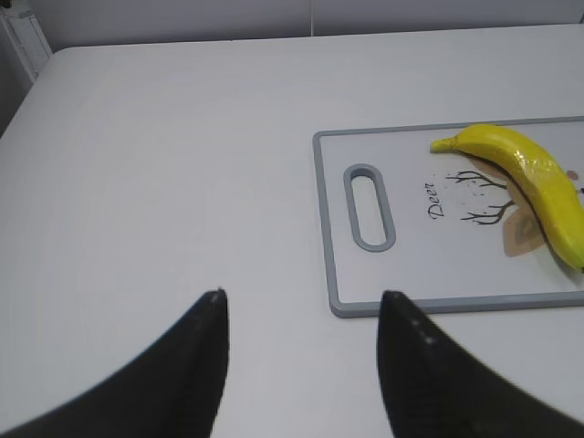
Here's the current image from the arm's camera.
Say the depth of the surface at (79, 84). In inches, please. Return JSON. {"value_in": 24.6}
camera to the surface at (370, 254) distance pls
In inches, please. Return JSON. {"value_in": 16.0}
am i right that the surface at (209, 86) is further from camera than the surface at (349, 331)
Return JSON. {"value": true}
Based on this photo, what's the distance between the surface at (370, 254) and the surface at (349, 331) (inches)? Return JSON. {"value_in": 3.0}
Looking from the camera, how much further away is the surface at (161, 243) than the surface at (207, 367) (inches)? Return JSON. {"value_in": 13.2}
How far away from the viewer does the surface at (464, 42) sit (inches)? Return JSON. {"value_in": 25.2}
